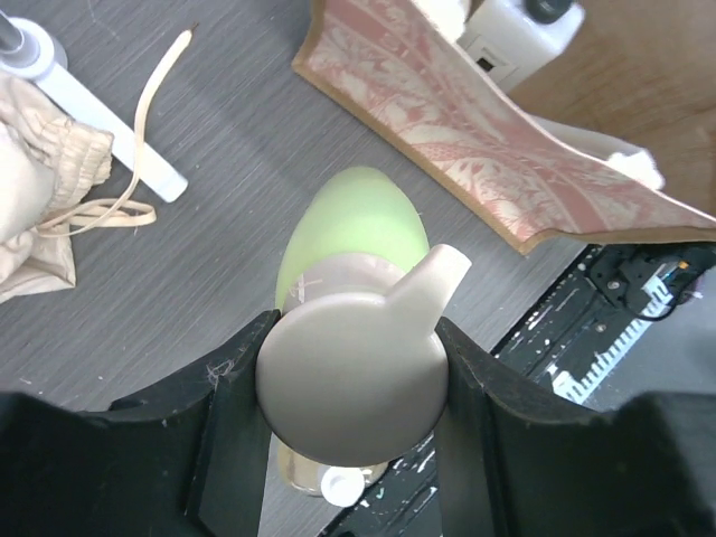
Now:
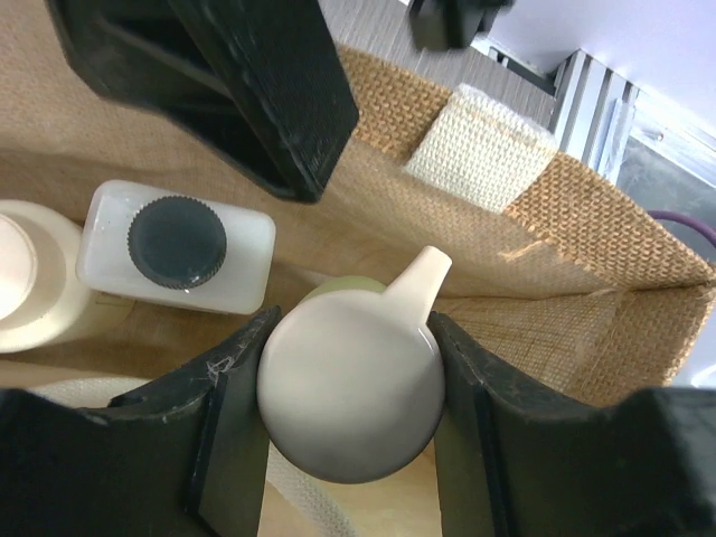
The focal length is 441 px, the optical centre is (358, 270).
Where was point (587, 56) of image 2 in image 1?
out of view
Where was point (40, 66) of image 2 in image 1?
out of view
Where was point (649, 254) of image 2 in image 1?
out of view
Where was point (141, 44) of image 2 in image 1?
out of view
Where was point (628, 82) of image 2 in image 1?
out of view
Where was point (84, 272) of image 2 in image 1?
out of view
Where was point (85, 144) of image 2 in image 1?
out of view
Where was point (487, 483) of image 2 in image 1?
on the gripper
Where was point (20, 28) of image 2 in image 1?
out of view
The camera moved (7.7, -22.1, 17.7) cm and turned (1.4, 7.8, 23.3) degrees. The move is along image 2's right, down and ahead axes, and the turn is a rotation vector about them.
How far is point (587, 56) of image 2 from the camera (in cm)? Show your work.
Match in image 1: out of view, so can't triangulate
Depth by eye ≈ 47.7 cm
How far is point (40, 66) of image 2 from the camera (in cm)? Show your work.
Match in image 1: out of view, so can't triangulate
Depth by eye ≈ 14.9 cm
